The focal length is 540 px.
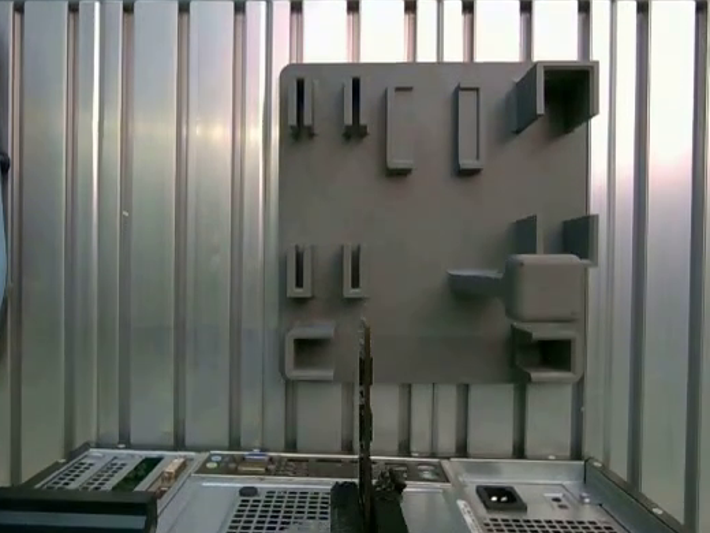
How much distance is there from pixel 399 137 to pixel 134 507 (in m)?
0.262

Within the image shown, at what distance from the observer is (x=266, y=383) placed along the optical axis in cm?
37.1

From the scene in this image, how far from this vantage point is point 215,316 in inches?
14.58

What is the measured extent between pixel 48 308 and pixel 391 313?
0.239 metres

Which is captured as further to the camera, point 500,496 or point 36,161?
point 36,161

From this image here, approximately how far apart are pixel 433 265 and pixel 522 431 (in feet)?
0.430

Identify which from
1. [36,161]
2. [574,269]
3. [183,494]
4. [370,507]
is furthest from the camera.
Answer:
[36,161]

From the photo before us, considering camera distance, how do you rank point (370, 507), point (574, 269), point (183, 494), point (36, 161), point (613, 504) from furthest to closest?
point (36, 161), point (613, 504), point (183, 494), point (574, 269), point (370, 507)

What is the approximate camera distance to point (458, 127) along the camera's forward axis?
0.362m

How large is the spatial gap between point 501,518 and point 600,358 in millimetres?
135

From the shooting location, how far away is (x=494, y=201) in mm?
368

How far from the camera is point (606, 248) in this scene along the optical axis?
1.235 feet

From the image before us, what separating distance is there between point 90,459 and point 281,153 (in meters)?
0.237

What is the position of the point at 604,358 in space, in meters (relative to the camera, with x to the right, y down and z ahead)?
(0.171, 0.063, 0.376)

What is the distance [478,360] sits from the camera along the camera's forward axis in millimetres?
370

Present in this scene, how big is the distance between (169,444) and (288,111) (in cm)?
24.0

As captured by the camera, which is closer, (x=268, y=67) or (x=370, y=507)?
(x=370, y=507)

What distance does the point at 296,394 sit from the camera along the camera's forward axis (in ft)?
1.221

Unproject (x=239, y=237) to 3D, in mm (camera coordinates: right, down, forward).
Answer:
(-80, -20, 371)

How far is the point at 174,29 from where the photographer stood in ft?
1.221

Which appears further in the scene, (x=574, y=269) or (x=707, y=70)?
(x=707, y=70)

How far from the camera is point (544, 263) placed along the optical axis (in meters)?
0.232

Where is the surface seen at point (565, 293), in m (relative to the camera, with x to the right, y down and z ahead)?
(0.088, 0.011, 0.231)
